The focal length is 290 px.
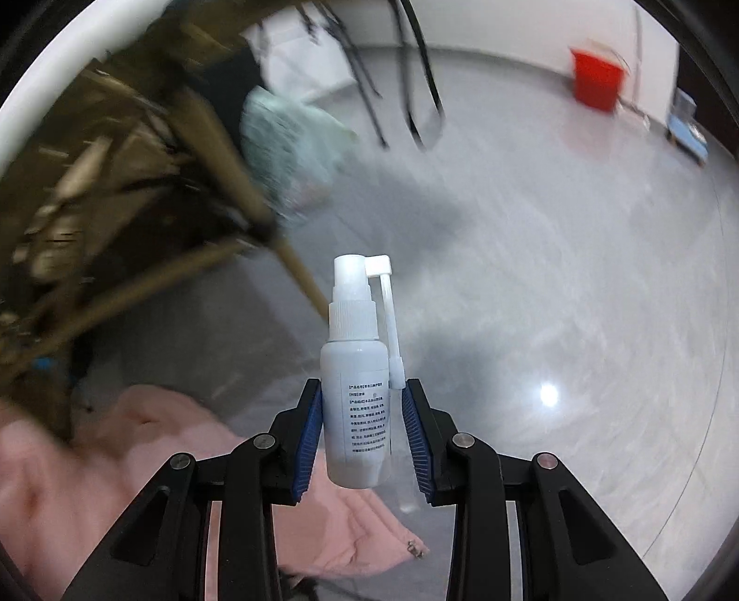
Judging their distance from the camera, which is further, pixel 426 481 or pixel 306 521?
pixel 306 521

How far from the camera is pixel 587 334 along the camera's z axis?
0.35m

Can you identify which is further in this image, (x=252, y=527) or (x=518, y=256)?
(x=518, y=256)

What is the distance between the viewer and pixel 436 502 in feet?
0.21

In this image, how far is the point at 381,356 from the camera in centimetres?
10.6

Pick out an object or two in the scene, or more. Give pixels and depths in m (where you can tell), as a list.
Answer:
- pink padded garment [134,462]
- red bucket [595,79]
- glossy grey floor [554,275]
- small white plastic spray bottle [356,393]: 0.101 m

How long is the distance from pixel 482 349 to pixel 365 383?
317mm

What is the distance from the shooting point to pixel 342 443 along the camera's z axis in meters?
0.10

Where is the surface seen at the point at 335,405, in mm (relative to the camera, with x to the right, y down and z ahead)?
(-13, 39, 102)

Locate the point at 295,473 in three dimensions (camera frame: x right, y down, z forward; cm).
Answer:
(-2.0, 4.8, 6.8)

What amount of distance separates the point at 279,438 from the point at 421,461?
45 millimetres

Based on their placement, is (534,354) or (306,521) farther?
(534,354)

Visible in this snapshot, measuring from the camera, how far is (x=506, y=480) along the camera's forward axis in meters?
0.06

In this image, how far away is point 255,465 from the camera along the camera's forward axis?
6.4cm

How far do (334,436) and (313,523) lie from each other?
207 millimetres

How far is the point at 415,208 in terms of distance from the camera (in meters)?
0.49

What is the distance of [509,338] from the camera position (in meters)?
0.37
